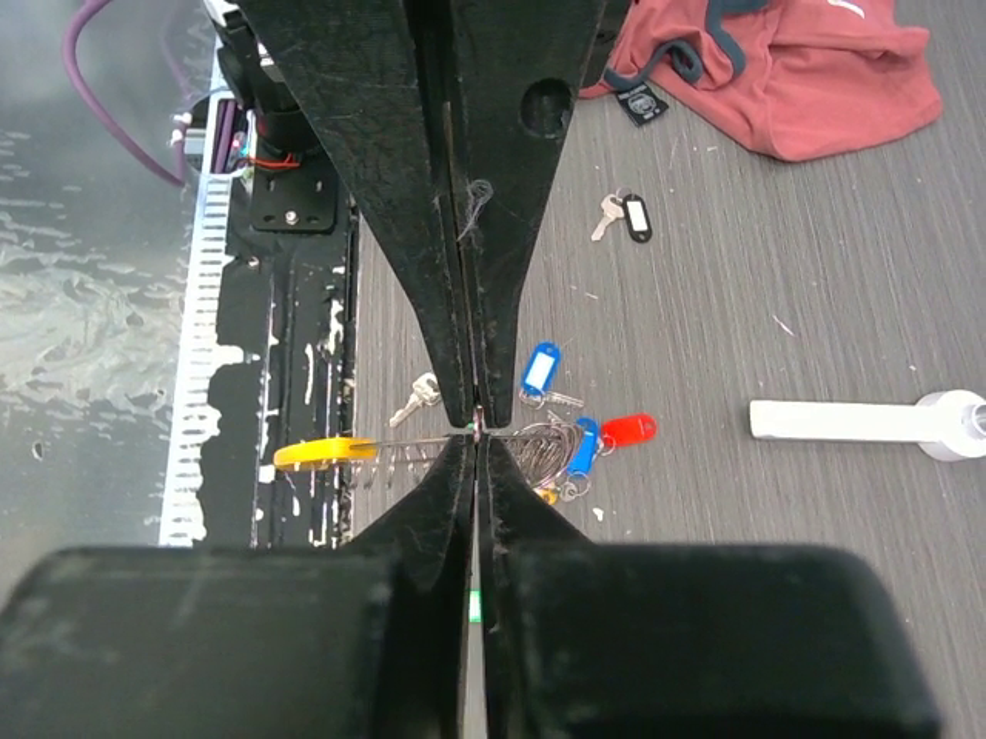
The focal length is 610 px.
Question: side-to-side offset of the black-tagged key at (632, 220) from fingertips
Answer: Right by 13.4 centimetres

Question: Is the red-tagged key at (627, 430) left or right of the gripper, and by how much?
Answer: Right by 11.7 centimetres

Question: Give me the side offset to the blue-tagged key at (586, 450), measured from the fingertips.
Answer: Right by 8.2 centimetres

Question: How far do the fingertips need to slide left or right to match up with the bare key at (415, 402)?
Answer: Left by 5.3 centimetres

